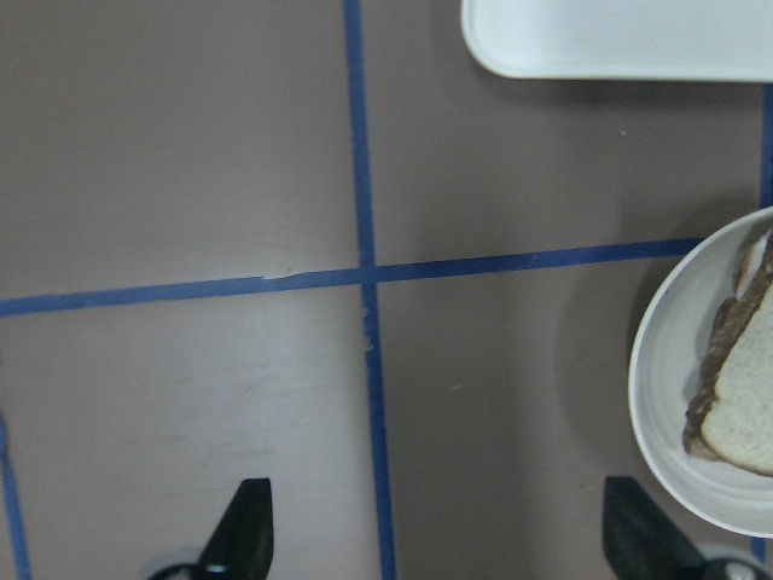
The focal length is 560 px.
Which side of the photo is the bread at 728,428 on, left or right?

right

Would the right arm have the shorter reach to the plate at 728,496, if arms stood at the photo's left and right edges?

yes

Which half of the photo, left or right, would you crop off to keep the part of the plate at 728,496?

left

